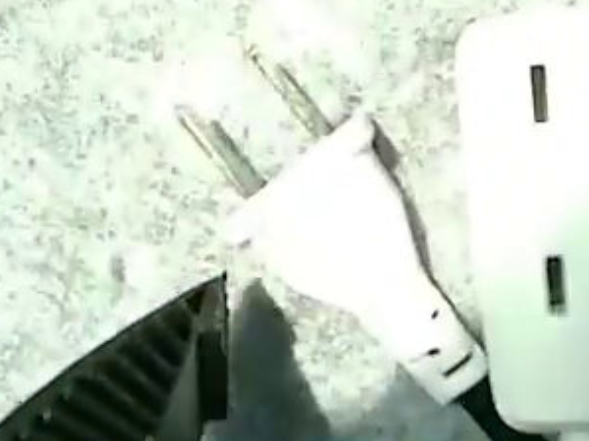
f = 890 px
How far is point (276, 123) beyond point (564, 359) as seen from the camera? Use a full sentence. The depth gap between point (564, 359) and the farther point (276, 123) is 2.2 centimeters.
distance point (103, 386) and point (564, 359)
Use a full sentence. A string stretched from point (103, 386) to point (564, 359) would measure 5.2 centimeters.
what depth is point (357, 126) at
Use a full sentence. The distance from the camera to point (357, 126) is 11.8 centimeters.
